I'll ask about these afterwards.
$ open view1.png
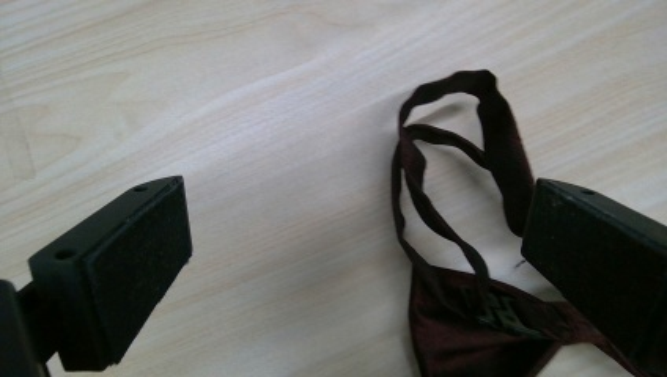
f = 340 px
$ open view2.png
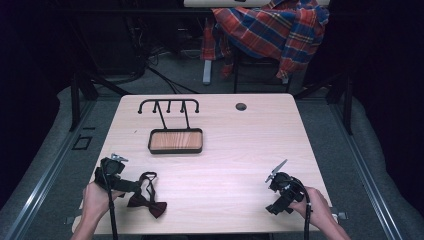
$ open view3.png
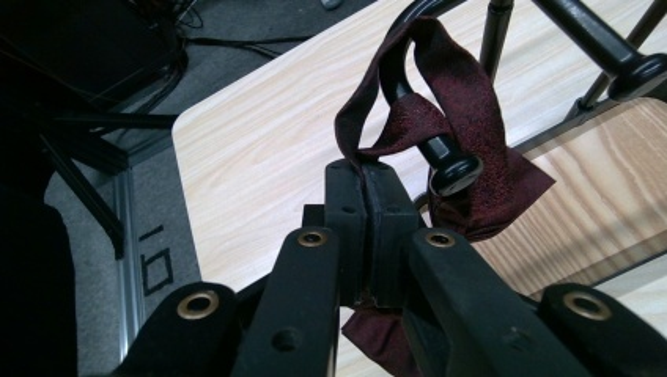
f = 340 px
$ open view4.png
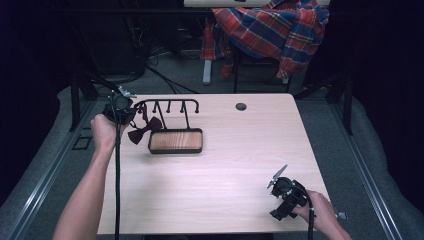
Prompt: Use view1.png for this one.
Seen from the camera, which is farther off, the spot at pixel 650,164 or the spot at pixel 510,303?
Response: the spot at pixel 650,164

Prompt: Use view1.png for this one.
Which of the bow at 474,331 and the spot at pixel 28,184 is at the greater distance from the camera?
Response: the spot at pixel 28,184

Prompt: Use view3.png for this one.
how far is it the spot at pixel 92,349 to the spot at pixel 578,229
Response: about 126.4cm

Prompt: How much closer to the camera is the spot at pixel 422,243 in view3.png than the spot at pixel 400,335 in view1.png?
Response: 6.3cm

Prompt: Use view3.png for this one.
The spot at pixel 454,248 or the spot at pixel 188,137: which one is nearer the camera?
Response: the spot at pixel 454,248

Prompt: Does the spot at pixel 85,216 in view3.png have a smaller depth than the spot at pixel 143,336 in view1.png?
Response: no

